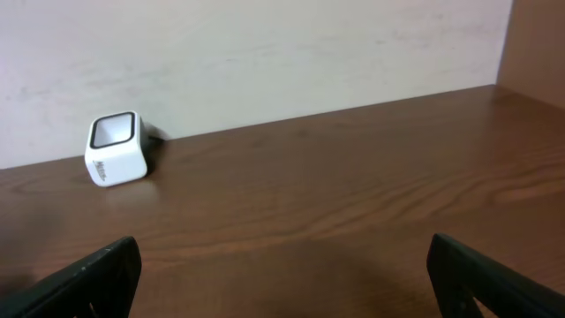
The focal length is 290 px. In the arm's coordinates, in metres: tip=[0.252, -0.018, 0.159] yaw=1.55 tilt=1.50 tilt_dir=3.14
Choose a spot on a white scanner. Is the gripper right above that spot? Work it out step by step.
White scanner: at (116, 159)
Where the gripper would land: below the picture
Gap right in the picture: about -0.283 m
Gap up in the picture: about 0.326 m
Picture right, in the arm's axes = (cos(yaw), sin(yaw)) = (cos(1.55), sin(1.55)) = (0.021, 1.000)
Picture up, in the arm's axes = (-sin(yaw), cos(yaw)) = (-1.000, 0.021)
Move = gap right * picture right + gap up * picture up = -0.283 * (0.021, 1.000) + 0.326 * (-1.000, 0.021) = (-0.332, -0.276) m
Goal = tip + move = (0.252, -0.018) + (-0.332, -0.276) = (-0.080, -0.294) m
Length of the move = sqrt((-0.332)^2 + (-0.276)^2) = 0.432 m
Lined up (within 0.02 m)? 0.432 >= 0.02, so no
